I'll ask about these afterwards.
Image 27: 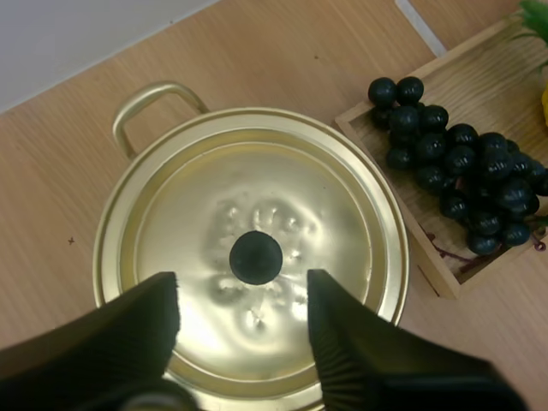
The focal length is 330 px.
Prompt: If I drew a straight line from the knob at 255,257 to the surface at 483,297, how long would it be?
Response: 21.1 centimeters.

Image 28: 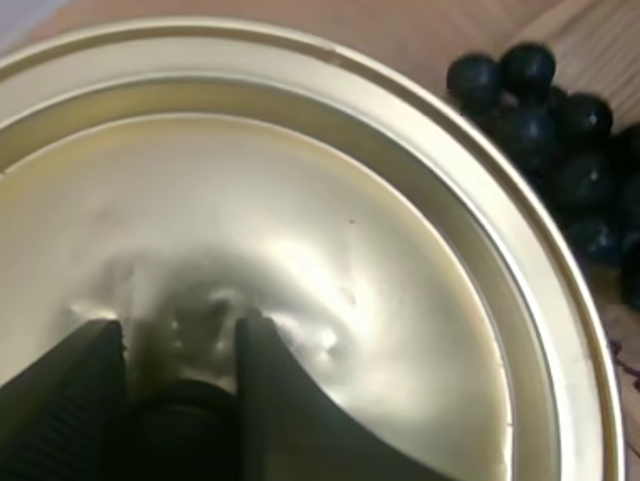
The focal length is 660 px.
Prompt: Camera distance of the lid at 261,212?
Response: 14.8 centimeters.

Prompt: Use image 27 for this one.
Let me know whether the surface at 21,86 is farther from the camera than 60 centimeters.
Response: No.

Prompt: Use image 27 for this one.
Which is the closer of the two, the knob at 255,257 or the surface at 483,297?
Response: The knob at 255,257.

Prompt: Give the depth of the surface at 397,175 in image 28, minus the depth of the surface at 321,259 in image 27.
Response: -3.7 centimeters.

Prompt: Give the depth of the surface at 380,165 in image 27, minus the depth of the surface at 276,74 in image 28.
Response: 12.3 centimeters.

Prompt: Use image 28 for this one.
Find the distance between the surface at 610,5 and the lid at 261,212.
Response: 22.3 centimeters.

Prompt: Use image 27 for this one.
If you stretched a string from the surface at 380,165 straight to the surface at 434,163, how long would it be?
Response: 4.4 centimeters.

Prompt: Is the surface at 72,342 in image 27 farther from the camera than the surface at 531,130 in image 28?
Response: No.

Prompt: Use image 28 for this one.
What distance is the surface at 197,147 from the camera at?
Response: 14.7 centimeters.

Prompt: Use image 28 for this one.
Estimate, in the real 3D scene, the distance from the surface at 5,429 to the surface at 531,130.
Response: 20.8 centimeters.

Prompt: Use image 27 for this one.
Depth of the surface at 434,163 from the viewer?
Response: 23.2 centimeters.

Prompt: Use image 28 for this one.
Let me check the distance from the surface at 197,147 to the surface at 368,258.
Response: 4.6 centimeters.

